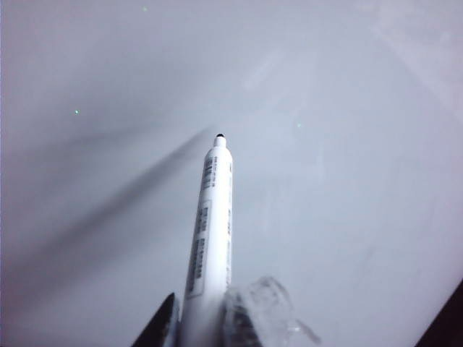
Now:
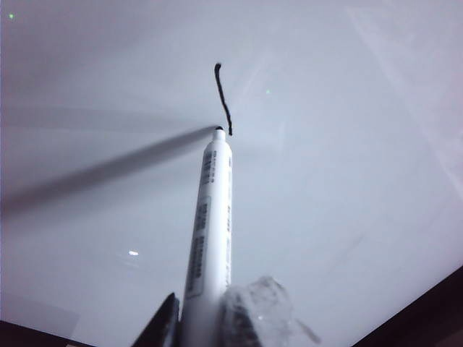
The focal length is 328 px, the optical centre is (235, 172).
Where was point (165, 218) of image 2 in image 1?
hidden
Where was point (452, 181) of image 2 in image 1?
[434, 185]
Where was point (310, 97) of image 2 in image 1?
[292, 141]
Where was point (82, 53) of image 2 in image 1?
[130, 143]
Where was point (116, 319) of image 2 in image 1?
out of view
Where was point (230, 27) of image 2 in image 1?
[221, 107]
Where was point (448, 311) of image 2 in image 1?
out of view
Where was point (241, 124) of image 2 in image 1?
[248, 170]
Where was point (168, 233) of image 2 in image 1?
hidden
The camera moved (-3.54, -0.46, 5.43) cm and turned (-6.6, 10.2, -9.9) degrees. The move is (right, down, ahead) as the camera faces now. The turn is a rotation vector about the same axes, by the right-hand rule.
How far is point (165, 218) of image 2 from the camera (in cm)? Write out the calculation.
Same point in image 1: hidden, so can't triangulate
Depth ≈ 25.3 cm
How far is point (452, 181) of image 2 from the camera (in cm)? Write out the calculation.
Same point in image 1: (434, 185)
Lens distortion: small
Without the rotation = (434, 185) rotated by (6.6, -10.2, 9.9) degrees = (359, 174)
Disparity in x = 359 - 452 = -93 px
Pixels from centre = 359 - 235 = 124 px
Depth = (focal length * move right - pixels from centre * move ahead) / disparity = (328 * (-3.54) - 124 * 5.43) / (-93) = (-1161.12 - 673.32) / (-93) = -1834.44 / (-93) = 19.7 cm
